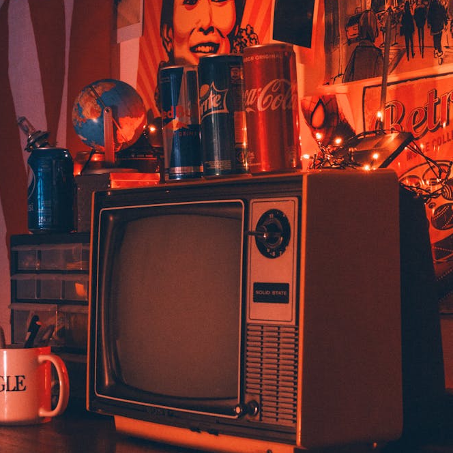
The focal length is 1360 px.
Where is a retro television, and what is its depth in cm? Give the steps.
Location: (264, 316)
Edge pixels: (89, 303), (436, 325)
Span in pixels = sqrt((436 - 89)^2 + (325 - 303)^2) = 348 px
Actual span: about 39.2 cm
Depth = focal length * actual span / span in pixels = 1360 * 39.2 / 348 = 153.2 cm
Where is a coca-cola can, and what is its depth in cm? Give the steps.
Location: (272, 109)
Edge pixels: (267, 44), (275, 172)
Span in pixels = sqrt((275 - 267)^2 + (172 - 44)^2) = 128 px
Actual span: about 15.0 cm
Depth = focal length * actual span / span in pixels = 1360 * 15.0 / 128 = 159.4 cm
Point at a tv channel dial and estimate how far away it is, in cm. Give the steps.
Location: (273, 233)
Edge pixels: (269, 257), (275, 208)
Span in pixels = sqrt((275 - 269)^2 + (257 - 208)^2) = 49 px
Actual span: about 5.4 cm
Depth = focal length * actual span / span in pixels = 1360 * 5.4 / 49 = 149.9 cm
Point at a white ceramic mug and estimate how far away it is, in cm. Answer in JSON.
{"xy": [23, 385], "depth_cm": 179.2}
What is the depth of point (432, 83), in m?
1.938
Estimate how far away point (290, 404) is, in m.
1.456
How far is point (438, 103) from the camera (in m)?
1.929
